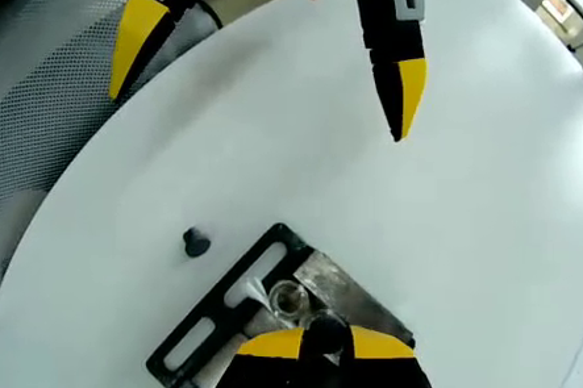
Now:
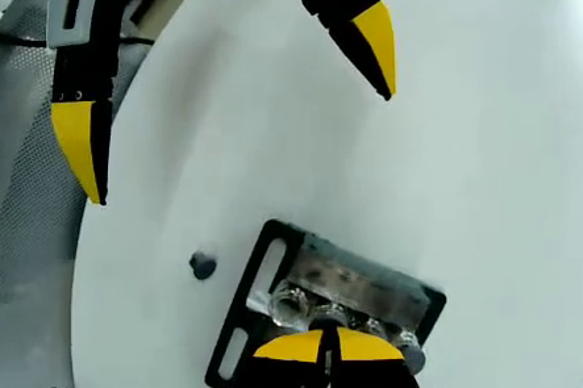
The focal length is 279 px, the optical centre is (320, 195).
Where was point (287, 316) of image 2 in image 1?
[283, 311]
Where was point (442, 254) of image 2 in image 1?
[420, 301]
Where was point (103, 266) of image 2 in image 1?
[79, 207]
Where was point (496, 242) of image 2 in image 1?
[466, 303]
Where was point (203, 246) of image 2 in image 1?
[201, 224]
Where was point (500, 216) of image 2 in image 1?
[474, 281]
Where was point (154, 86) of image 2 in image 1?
[207, 61]
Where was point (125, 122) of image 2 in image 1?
[165, 81]
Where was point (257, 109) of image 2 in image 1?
[298, 122]
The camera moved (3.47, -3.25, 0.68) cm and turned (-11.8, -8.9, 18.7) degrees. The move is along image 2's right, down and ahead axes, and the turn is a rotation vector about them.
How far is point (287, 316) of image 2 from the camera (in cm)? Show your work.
Match in image 1: (283, 311)
Lens distortion: too large to triangulate
Depth ≈ 13.4 cm
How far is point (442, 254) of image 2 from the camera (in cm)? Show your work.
Match in image 1: (420, 301)
Lens distortion: too large to triangulate
Depth ≈ 17.8 cm
